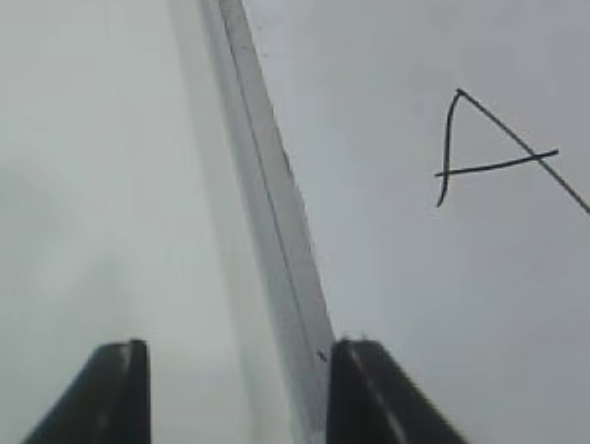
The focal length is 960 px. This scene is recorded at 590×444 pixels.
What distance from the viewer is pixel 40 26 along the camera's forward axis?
17.75 inches

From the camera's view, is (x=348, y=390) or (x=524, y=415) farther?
(x=524, y=415)

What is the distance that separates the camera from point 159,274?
378 mm

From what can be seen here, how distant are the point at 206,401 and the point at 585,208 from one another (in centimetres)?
16.9

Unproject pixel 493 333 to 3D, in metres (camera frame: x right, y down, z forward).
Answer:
(0.072, 0.040, 0.362)

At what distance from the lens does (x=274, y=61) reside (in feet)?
1.417

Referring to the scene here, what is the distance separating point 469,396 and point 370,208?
0.275 feet

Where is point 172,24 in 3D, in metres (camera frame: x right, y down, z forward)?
(-0.059, -0.095, 0.454)

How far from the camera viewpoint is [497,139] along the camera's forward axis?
0.412m

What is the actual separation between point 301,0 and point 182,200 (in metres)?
0.123

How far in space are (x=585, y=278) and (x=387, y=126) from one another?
10.0 cm

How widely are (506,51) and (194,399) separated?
21.3 centimetres

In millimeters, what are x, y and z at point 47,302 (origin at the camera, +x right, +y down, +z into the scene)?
(-96, 31, 370)

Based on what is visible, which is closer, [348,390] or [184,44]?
[348,390]

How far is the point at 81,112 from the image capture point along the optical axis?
422 millimetres

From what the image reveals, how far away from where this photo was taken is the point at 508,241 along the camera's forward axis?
38.4 centimetres

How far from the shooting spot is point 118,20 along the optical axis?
45.5 centimetres

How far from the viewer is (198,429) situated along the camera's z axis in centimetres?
34.4

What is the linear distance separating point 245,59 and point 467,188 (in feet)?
0.380

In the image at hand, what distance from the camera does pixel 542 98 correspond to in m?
0.424

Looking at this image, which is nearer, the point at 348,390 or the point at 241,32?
the point at 348,390
